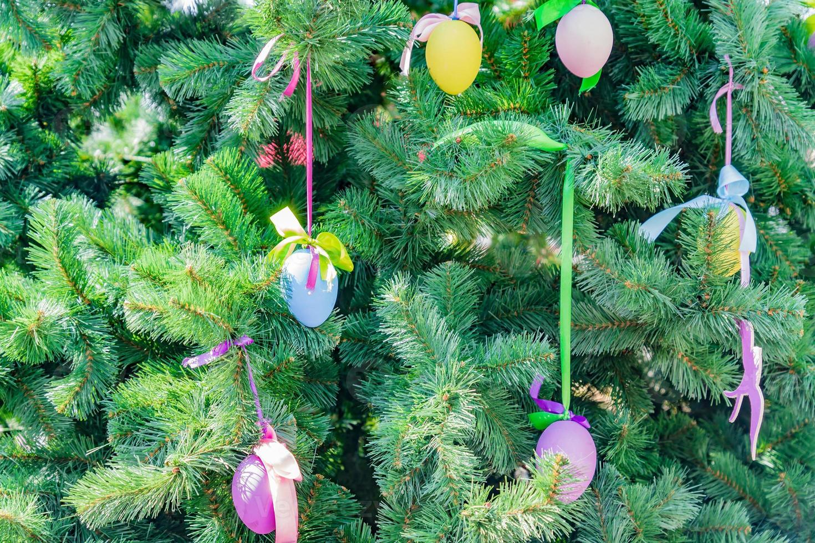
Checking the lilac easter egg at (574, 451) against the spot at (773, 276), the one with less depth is the lilac easter egg at (574, 451).
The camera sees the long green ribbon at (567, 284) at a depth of seventy-six centimetres.
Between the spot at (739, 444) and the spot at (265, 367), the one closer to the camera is the spot at (265, 367).
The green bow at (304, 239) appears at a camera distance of seventy-three centimetres.
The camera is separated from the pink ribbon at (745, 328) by seventy-four centimetres.
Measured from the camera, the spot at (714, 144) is eighty-five centimetres away.
